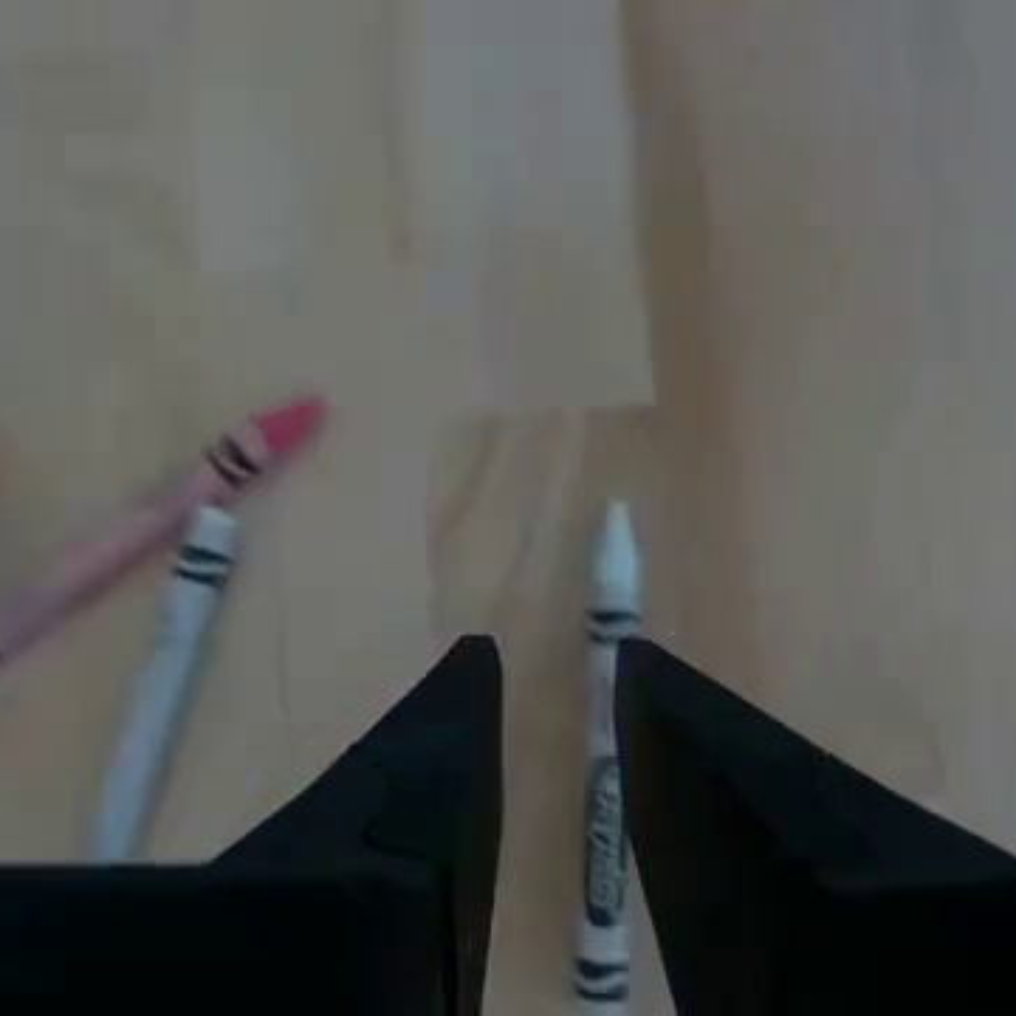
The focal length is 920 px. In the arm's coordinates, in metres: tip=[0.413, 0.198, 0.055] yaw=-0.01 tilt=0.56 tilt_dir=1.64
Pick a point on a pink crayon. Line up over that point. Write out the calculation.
Pink crayon: pixel (105, 557)
Where the gripper would land: (552, 681)
Gap right in the image: about -0.086 m
Gap up in the image: about 0.024 m
Image right, in the arm's axes = (cos(yaw), sin(yaw)) = (cos(-0.01), sin(-0.01)) = (1.000, -0.010)
Image up, in the arm's axes = (-sin(yaw), cos(yaw)) = (0.010, 1.000)
Move = gap right * image right + gap up * image up = -0.086 * (1.000, -0.010) + 0.024 * (0.010, 1.000) = (-0.086, 0.025) m
Goal = tip + move = (0.413, 0.198) + (-0.086, 0.025) = (0.327, 0.223) m
Length of the move = sqrt((-0.086)^2 + 0.025^2) = 0.090 m
Lined up before moving (within 0.02 m)? 0.090 >= 0.02, so no
